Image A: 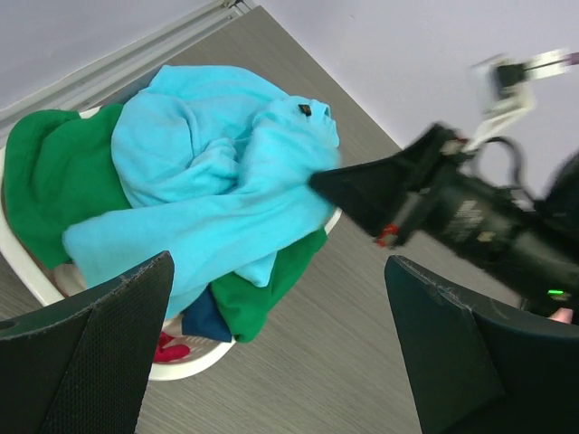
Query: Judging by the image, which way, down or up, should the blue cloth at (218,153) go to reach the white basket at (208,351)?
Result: down
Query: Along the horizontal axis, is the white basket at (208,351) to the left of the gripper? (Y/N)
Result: Y
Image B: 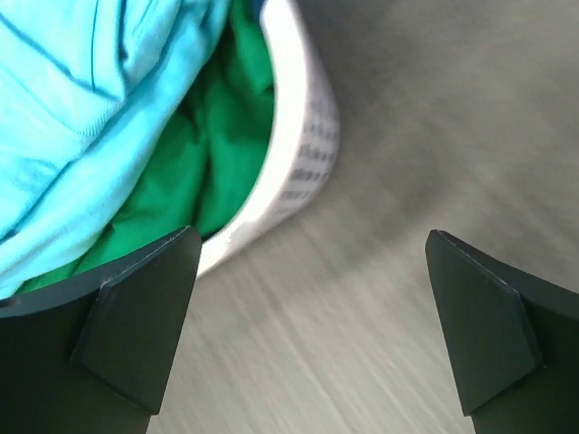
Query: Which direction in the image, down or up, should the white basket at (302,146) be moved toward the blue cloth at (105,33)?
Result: up
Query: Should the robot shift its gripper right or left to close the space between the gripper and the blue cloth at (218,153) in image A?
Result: left
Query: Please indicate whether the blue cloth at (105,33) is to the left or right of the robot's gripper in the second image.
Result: left
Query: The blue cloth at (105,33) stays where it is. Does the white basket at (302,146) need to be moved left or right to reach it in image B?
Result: left
